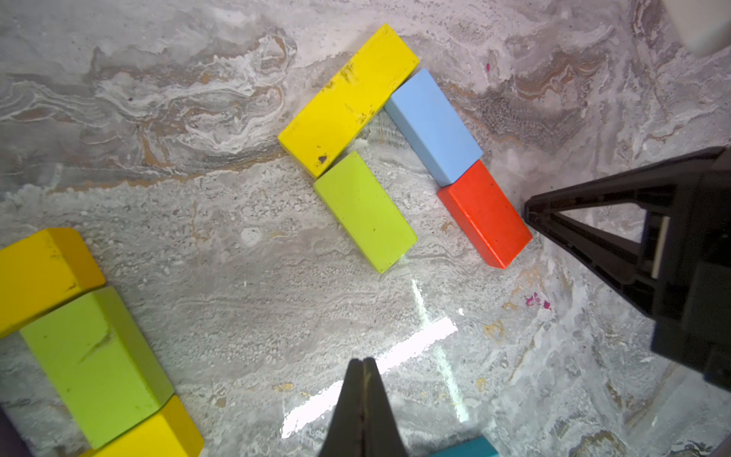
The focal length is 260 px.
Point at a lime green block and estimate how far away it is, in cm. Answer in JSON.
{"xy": [366, 211], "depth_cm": 14.2}
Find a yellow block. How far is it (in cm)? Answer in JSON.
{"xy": [347, 101], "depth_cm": 14.1}
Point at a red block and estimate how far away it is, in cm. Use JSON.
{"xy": [484, 213], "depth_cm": 15.7}
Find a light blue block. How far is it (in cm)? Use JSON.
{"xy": [433, 127], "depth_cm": 15.1}
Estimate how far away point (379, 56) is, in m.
0.145
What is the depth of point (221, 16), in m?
0.142
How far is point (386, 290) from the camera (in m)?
0.159
